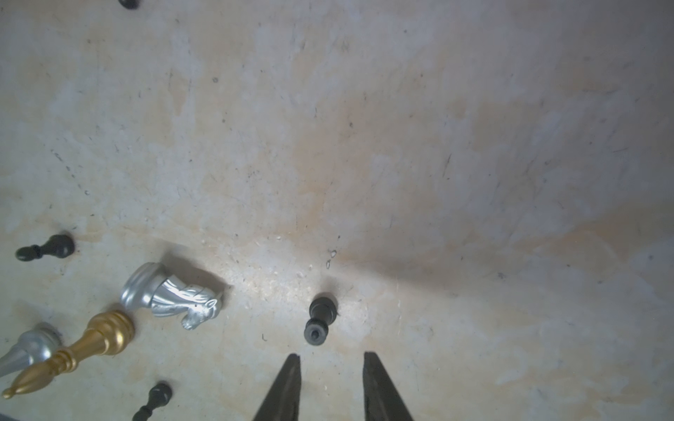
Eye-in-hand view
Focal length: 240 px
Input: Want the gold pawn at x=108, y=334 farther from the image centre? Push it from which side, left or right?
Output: right
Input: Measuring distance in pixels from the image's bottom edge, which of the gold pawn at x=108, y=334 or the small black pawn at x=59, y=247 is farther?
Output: the small black pawn
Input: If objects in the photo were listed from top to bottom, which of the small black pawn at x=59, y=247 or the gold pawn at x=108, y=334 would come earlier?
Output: the small black pawn
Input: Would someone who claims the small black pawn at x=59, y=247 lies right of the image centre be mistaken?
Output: yes
